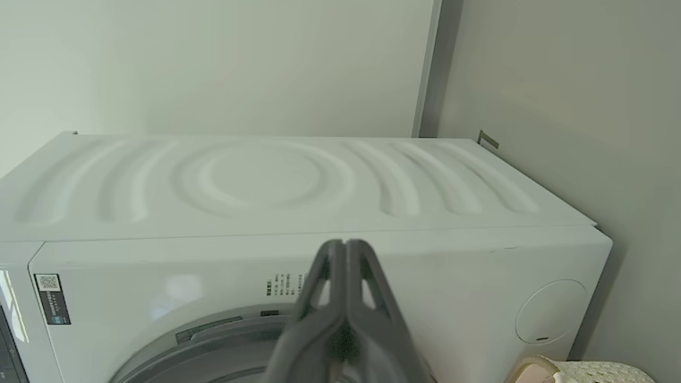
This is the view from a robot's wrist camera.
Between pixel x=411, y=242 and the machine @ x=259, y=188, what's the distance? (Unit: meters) ~0.257 m
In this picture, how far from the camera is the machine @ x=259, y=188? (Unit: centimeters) ~66.1 cm
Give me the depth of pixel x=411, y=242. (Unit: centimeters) ~52.0 cm
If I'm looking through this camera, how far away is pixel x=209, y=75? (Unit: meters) ~1.000 m
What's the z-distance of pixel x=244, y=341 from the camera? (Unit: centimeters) ~48.1 cm
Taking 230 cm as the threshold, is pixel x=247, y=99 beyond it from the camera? No
